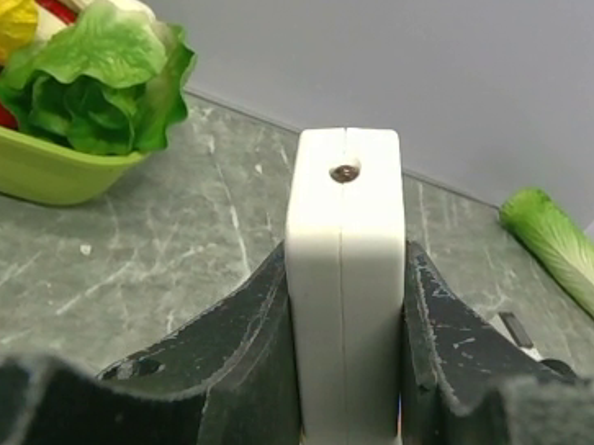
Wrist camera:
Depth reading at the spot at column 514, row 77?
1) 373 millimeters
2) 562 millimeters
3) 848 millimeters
3)
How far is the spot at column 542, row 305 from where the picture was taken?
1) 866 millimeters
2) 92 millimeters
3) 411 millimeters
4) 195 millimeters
1)
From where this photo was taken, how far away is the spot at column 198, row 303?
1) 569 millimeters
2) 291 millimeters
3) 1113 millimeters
1)
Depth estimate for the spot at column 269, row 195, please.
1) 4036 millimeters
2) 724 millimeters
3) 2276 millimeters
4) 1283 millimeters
2)
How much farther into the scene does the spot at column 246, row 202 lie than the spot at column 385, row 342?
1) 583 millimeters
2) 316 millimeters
1)
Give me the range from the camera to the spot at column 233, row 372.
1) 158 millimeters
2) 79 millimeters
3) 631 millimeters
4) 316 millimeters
2)
